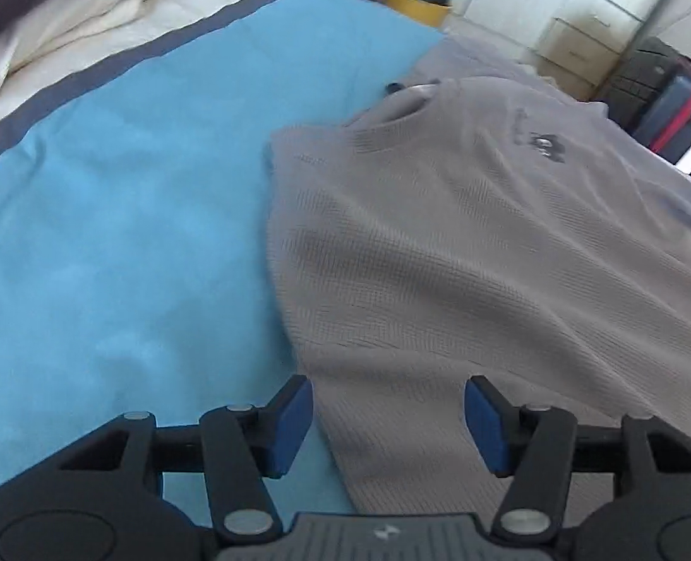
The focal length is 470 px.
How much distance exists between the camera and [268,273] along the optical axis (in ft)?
0.791

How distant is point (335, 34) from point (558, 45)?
1.598 metres

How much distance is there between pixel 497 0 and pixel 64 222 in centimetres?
183.0

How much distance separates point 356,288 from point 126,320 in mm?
114

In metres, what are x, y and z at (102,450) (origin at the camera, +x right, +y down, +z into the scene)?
(-0.051, 0.035, 0.084)

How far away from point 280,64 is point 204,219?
23.2 cm

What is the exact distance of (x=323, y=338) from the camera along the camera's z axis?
216 millimetres

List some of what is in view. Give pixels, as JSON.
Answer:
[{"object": "grey knit shirt", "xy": [472, 238]}]

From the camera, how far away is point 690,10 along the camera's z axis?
37.09 inches

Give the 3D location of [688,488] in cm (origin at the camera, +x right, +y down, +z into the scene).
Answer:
(5.5, 3.4, 5.6)

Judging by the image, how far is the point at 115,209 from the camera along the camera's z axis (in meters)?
0.248

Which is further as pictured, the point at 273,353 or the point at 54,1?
the point at 54,1

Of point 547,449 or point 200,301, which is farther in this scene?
point 200,301

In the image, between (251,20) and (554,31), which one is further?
(554,31)

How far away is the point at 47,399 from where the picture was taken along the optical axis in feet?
0.553

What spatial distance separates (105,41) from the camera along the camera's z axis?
388 millimetres

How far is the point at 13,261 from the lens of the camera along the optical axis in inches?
8.13

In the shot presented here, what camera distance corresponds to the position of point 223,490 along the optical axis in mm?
70
